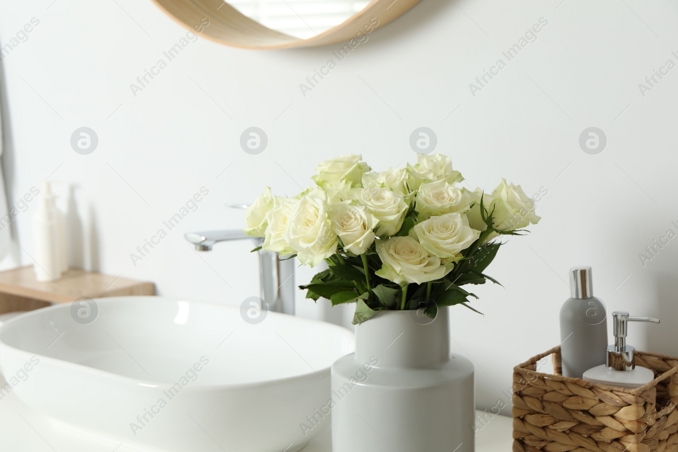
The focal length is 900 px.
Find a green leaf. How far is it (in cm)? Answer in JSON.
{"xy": [327, 289], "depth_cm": 85.9}
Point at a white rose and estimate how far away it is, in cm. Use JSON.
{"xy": [311, 229], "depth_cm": 78.6}
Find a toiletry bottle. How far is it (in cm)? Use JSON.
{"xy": [582, 325], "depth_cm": 91.1}
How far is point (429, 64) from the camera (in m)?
1.124
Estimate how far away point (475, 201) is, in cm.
83.5
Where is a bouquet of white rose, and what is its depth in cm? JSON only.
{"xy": [390, 233], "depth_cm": 80.1}
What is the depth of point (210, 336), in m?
1.286
